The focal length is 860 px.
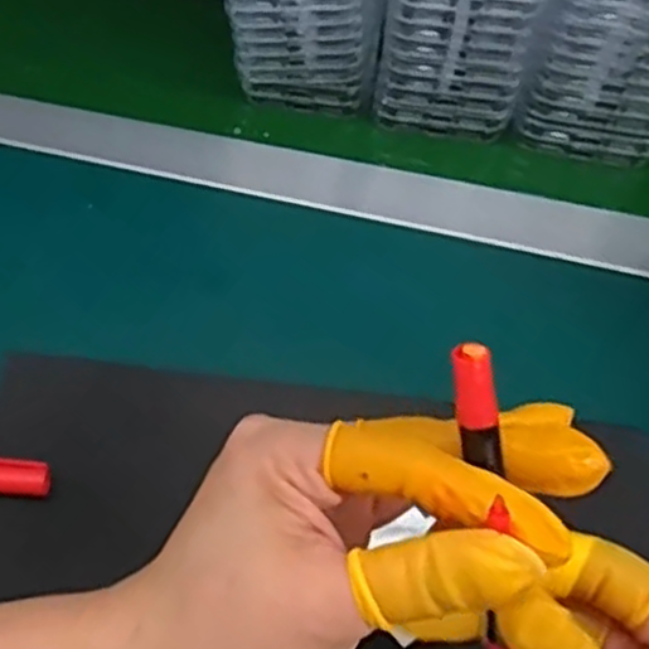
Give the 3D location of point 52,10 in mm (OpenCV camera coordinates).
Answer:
(-229, -265, 678)

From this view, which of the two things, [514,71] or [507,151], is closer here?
[514,71]

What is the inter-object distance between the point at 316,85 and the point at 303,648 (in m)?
0.363

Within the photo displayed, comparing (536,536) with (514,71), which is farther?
(514,71)

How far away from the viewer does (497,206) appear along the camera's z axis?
0.535 metres

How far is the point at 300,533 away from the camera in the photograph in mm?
237

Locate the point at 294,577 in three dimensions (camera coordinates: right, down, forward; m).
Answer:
(-0.009, 0.062, 0.227)

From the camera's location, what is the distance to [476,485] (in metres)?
0.233

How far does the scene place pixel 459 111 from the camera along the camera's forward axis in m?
0.516

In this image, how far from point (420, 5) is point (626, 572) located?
308mm

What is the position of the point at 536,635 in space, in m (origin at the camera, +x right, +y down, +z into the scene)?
(0.052, 0.079, 0.250)

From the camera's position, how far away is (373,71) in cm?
51.4

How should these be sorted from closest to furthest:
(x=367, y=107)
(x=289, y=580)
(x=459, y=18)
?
(x=289, y=580), (x=459, y=18), (x=367, y=107)

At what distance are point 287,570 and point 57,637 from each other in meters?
0.073

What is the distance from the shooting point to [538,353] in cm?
51.2

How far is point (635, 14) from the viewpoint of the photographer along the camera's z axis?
1.478 ft

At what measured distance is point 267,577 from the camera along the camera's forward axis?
22.6cm

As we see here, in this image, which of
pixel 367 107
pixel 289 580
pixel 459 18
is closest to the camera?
pixel 289 580

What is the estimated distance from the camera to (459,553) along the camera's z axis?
223 millimetres

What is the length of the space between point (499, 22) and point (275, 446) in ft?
1.025

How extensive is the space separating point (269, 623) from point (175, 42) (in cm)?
45.6

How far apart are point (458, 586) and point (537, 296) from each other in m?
0.306

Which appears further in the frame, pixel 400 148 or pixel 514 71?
pixel 400 148
